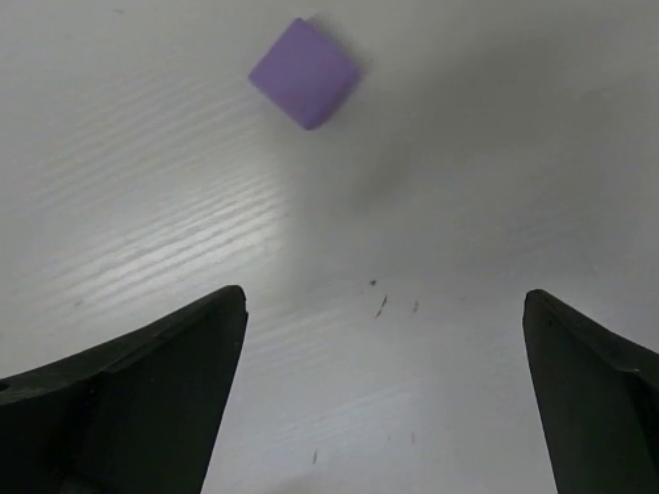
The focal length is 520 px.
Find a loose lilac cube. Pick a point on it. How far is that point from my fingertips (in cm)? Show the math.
Where the fingertips would meet: pixel (382, 300), depth ≈ 14.9 cm
Loose lilac cube: pixel (303, 71), depth ≈ 18.9 cm
Forward = object depth - fingertip depth = 18.9 - 14.9 = 4.0 cm
Right of the fingertips ≈ -3.0 cm
Down from the fingertips ≈ -7.9 cm
Straight-line distance = √(forward² + right² + down²) = √(4.0² + (-3.0)² + (-7.9)²) = 9.3 cm
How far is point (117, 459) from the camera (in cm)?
8.5
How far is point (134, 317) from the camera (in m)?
0.22
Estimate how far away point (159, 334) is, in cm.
10.5
